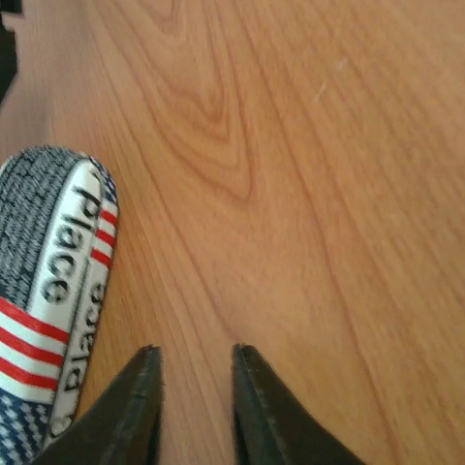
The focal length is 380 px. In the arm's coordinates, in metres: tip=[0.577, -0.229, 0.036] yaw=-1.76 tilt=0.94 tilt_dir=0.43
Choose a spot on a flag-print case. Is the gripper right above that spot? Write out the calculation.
Flag-print case: at (18, 333)
Spot straight below the gripper: (239, 368)
Offset right in the picture ≈ -0.066 m
Offset up in the picture ≈ 0.010 m
Picture right, in the arm's axes = (cos(yaw), sin(yaw)) = (cos(-1.76), sin(-1.76)) = (-0.188, -0.982)
Picture up, in the arm's axes = (-sin(yaw), cos(yaw)) = (0.982, -0.188)
Move = offset right · picture right + offset up · picture up = -0.066 · (-0.188, -0.982) + 0.010 · (0.982, -0.188) = (0.022, 0.063) m
Target = tip + move = (0.577, -0.229) + (0.022, 0.063) = (0.599, -0.166) m
Distance to move = √(0.022² + 0.063²) = 0.067 m
Lined up (within 0.02 m)? 0.067 ≥ 0.02, so no
